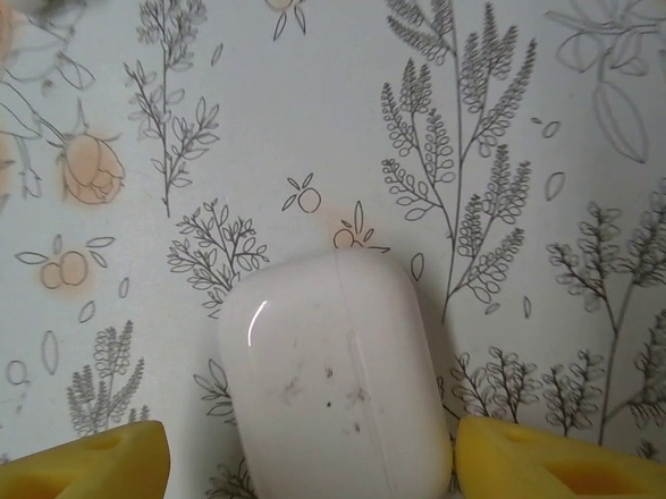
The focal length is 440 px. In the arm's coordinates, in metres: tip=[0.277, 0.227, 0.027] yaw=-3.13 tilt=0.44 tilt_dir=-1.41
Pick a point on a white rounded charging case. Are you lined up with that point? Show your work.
White rounded charging case: pixel (333, 386)
Going straight down, the gripper lands at: (311, 440)
Offset right in the image ~ 0.004 m
Offset up in the image ~ 0.012 m
Image right, in the arm's axes = (cos(yaw), sin(yaw)) = (cos(-3.13), sin(-3.13)) = (-1.000, -0.012)
Image up, in the arm's axes = (-sin(yaw), cos(yaw)) = (0.012, -1.000)
Move = offset right * image right + offset up * image up = 0.004 * (-1.000, -0.012) + 0.012 * (0.012, -1.000) = (-0.004, -0.012) m
New position = tip + move = (0.277, 0.227) + (-0.004, -0.012) = (0.273, 0.215) m
Length of the move = sqrt((-0.004)**2 + (-0.012)**2) = 0.013 m
Lined up (within 0.02 m)? 0.013 < 0.02, so yes
